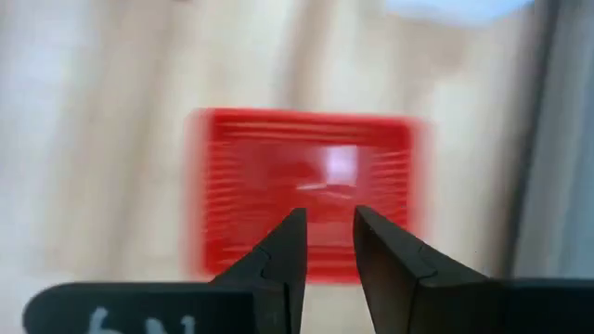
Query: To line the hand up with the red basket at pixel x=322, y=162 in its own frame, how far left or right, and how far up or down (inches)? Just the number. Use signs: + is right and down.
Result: [0.3, 1.2]
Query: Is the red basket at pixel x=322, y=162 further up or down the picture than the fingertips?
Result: up
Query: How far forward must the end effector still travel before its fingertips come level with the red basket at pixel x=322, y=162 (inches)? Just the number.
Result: 6.0
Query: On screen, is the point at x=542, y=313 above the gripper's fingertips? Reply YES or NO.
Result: NO
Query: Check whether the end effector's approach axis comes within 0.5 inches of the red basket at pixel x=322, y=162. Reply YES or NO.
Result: NO
